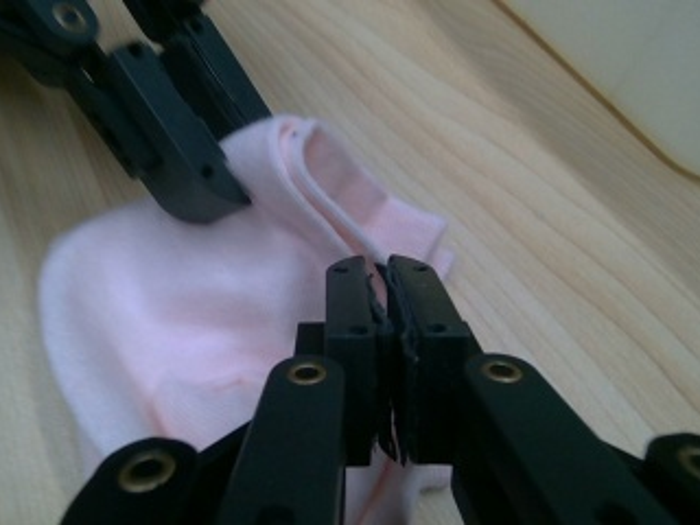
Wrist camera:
<question>How far from the surface at <147, 401> is the thin pink fabric at <156, 296>?</question>
<answer>23 mm</answer>
<question>Tell me by how much the thin pink fabric at <156, 296> is farther from the camera than the surface at <554, 405>.
(A) 50 mm
(B) 23 mm</question>
<answer>A</answer>
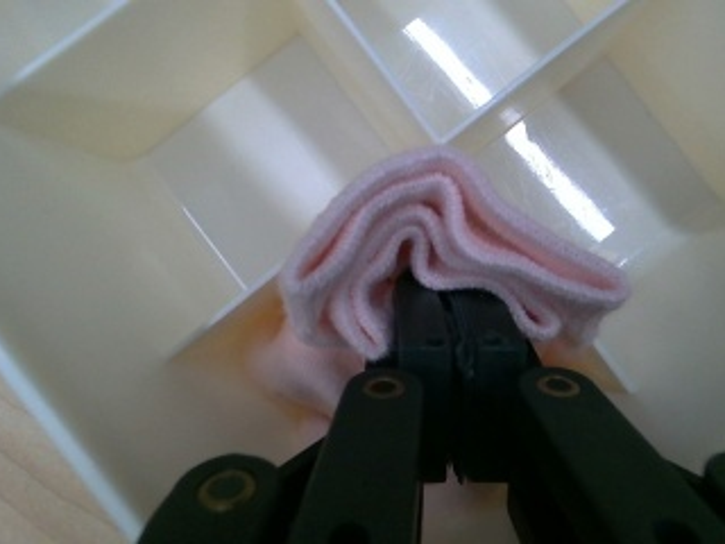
<question>How far from the white tray at <463, 69> is the surface at <14, 223>?
(A) 109 mm
(B) 206 mm
(C) 31 mm
(D) 58 mm</question>
<answer>A</answer>
